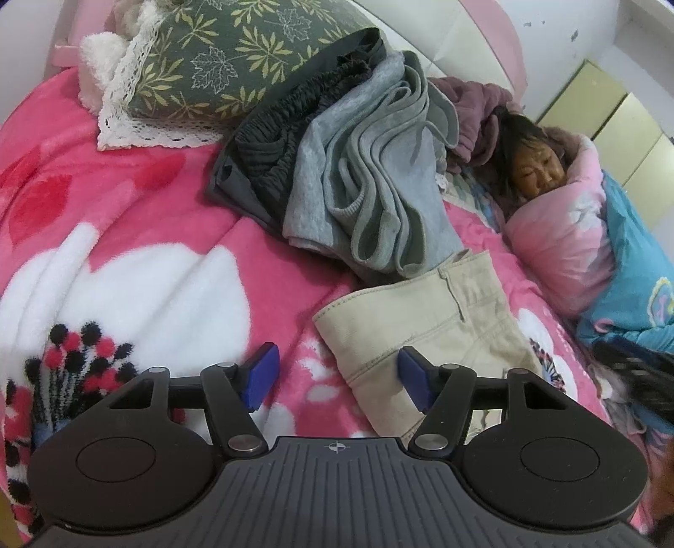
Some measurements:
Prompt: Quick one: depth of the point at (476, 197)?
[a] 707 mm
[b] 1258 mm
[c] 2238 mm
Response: a

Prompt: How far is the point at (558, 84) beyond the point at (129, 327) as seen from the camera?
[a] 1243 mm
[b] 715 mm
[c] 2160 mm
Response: a

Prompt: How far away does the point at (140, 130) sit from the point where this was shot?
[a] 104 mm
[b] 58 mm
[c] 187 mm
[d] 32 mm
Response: c

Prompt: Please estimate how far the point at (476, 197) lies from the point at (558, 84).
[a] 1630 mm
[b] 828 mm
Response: a

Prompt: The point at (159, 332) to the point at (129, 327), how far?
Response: 15 mm

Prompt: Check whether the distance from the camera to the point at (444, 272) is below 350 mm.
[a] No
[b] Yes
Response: b

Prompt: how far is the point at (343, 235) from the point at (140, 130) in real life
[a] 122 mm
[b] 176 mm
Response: b

